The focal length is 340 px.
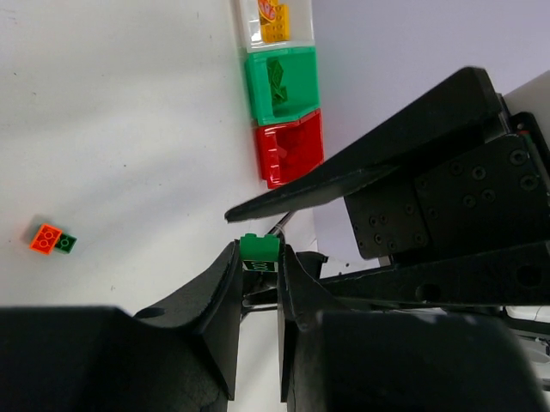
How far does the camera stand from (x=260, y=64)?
558 millimetres

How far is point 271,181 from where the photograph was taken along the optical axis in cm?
64.1

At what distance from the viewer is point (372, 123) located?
2.465 feet

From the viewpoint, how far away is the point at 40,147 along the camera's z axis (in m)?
0.299

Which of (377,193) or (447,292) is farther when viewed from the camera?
(377,193)

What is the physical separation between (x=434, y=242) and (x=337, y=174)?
56 mm

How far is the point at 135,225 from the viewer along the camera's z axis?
39.9 centimetres

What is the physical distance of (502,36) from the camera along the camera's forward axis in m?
0.592

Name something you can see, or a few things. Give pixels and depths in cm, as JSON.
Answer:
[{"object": "green brick", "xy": [259, 251], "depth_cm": 13.5}]

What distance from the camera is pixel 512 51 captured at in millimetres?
595

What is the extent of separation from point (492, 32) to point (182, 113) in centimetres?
56.6

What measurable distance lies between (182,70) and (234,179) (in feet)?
0.647

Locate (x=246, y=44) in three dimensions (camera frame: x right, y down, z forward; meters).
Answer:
(-0.045, -0.270, 0.549)

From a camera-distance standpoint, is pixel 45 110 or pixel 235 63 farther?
pixel 235 63

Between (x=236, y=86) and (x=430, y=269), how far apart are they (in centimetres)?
51.2

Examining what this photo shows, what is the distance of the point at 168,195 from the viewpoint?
444 millimetres

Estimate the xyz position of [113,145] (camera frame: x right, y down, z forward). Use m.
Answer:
(-0.175, -0.068, 0.365)

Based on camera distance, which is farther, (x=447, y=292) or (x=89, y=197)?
(x=89, y=197)
